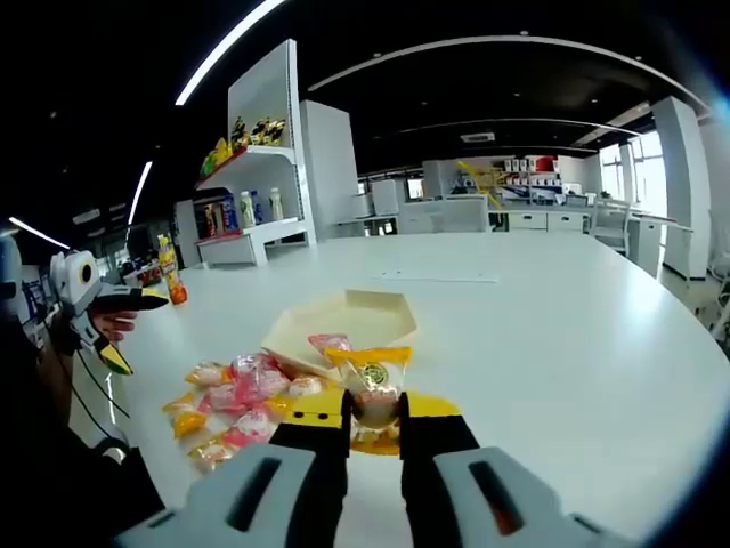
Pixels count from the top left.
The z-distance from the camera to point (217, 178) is 1.08 m.
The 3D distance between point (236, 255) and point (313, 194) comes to 1.89 m.
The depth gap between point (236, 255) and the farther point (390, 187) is 1.49 m.
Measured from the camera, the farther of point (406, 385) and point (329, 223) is point (329, 223).
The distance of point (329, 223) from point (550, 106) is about 4.44 m.
